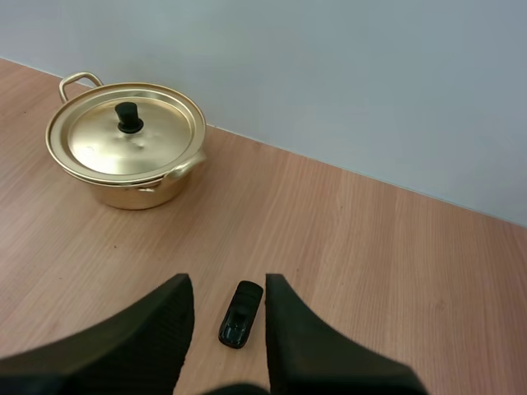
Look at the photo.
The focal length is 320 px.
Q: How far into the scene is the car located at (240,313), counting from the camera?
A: That's 30.7 cm.
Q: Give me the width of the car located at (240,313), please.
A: Somewhere near 2.7 cm.
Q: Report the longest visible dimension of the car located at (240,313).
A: Approximately 6.5 cm.
